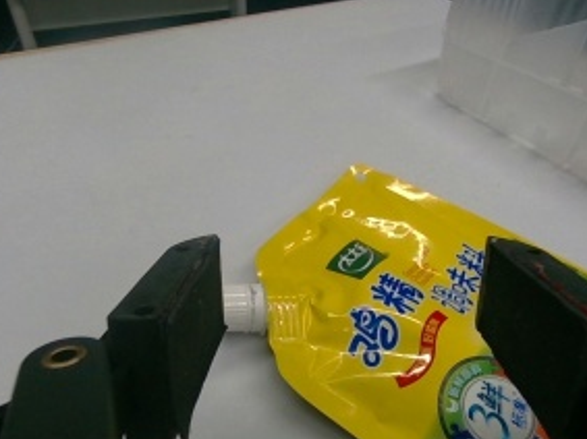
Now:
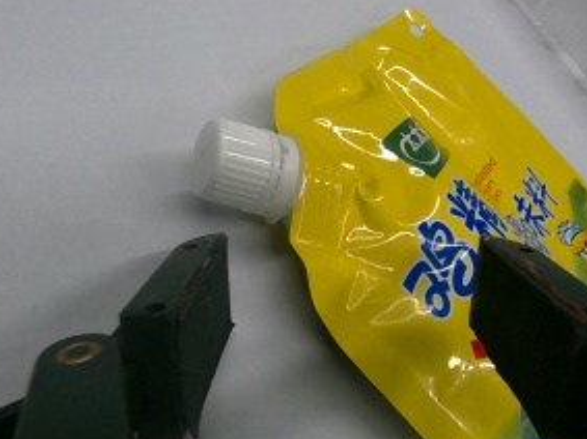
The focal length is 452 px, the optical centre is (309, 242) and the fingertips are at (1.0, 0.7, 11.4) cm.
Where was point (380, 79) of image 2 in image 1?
[334, 221]
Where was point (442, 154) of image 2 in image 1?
[375, 259]
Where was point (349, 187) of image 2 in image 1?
[304, 300]
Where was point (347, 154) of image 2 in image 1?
[303, 280]
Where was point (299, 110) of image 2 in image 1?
[274, 263]
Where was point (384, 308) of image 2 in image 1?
[335, 370]
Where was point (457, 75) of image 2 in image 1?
[396, 196]
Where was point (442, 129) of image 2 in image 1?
[383, 239]
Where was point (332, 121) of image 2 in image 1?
[295, 262]
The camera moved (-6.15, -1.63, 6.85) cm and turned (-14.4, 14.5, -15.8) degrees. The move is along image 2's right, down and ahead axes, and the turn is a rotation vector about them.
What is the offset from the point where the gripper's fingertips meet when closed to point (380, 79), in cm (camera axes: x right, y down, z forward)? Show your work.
Same point in image 1: (334, 221)
Lens distortion: small
Corrected for the turn = (334, 221) rotated by (14.4, -14.5, 15.8) degrees = (239, 95)
Disparity in x = 239 - 380 = -141 px
Pixels from centre = 239 - 309 = -70 px
Depth = (focal length * move right - pixels from centre * move ahead) / disparity = (452 * (-6.15) - (-70) * 6.85) / (-141) = (-2779.8 - (-479.5)) / (-141) = -2300.3 / (-141) = 16.3 cm
Right of the camera = (x - centre x) * depth / focal length = (380 - 309) * 16.3 / 452 = 2.6 cm
Down from the camera = (y - centre y) * depth / focal length = (79 - 242) * 16.3 / 452 = -5.9 cm
Offset = (right, down, depth) - fingertips = (2.6, -5.9, 16.3) - (1.0, 0.7, 11.4) = (1.6, -6.6, 4.9) cm
Would closing now pinch that exact spot? no
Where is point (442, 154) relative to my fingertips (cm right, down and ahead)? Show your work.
Same point in image 1: (375, 259)
Lens distortion: small
Corrected for the turn = (375, 259) rotated by (14.4, -14.5, 15.8) degrees = (270, 147)
Disparity in x = 270 - 442 = -172 px
Pixels from centre = 270 - 309 = -39 px
Depth = (focal length * move right - pixels from centre * move ahead) / disparity = (452 * (-6.15) - (-39) * 6.85) / (-172) = (-2779.8 - (-267.15)) / (-172) = -2512.65 / (-172) = 14.6 cm
Right of the camera = (x - centre x) * depth / focal length = (442 - 309) * 14.6 / 452 = 4.3 cm
Down from the camera = (y - centre y) * depth / focal length = (154 - 242) * 14.6 / 452 = -2.8 cm
Offset = (right, down, depth) - fingertips = (4.3, -2.8, 14.6) - (1.0, 0.7, 11.4) = (3.3, -3.5, 3.2) cm
Would closing now pinch that exact spot? no
